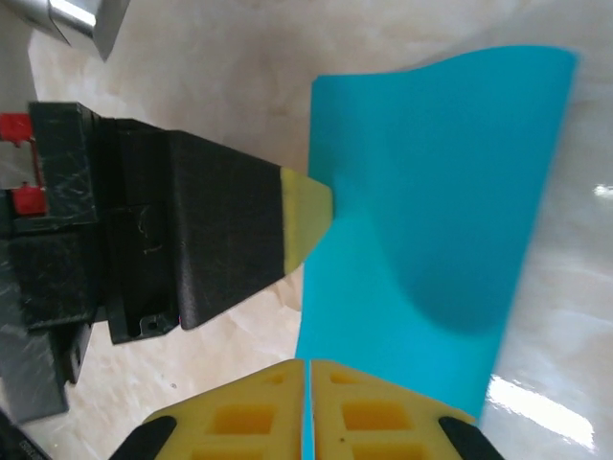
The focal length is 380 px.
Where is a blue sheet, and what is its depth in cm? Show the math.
Location: (433, 155)
Opposite edges: (311, 174), (528, 235)
Apparent size = sqrt((528 - 311)^2 + (235 - 174)^2) = 225 px
Real size: about 8.1 cm
Depth = focal length * real size / apparent size = 380 * 8.1 / 225 = 13.7 cm
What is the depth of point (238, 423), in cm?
7.2
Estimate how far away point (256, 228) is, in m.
0.11
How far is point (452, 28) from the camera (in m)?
0.12
